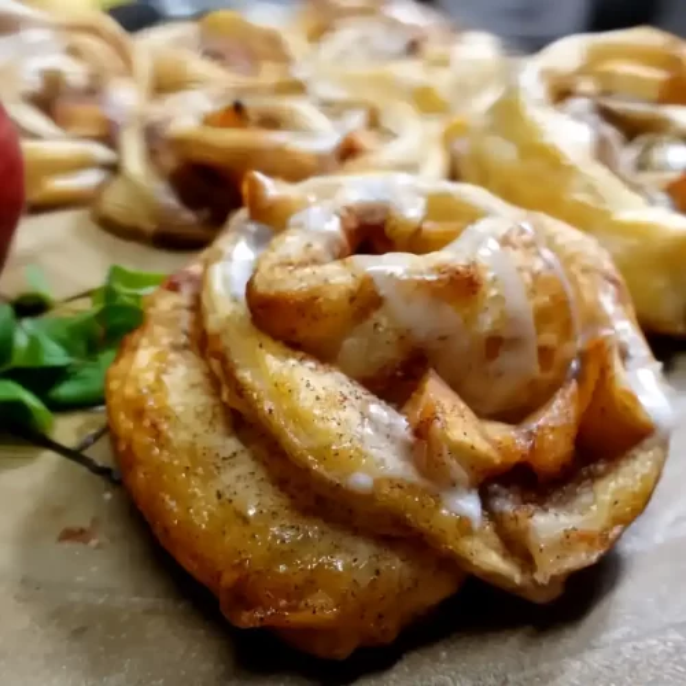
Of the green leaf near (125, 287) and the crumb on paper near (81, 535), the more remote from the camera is the green leaf.
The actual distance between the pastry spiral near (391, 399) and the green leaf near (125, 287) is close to 8.2 cm.
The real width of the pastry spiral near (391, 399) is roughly 8.6 cm.
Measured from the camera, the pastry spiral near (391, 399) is 23.2 cm away.
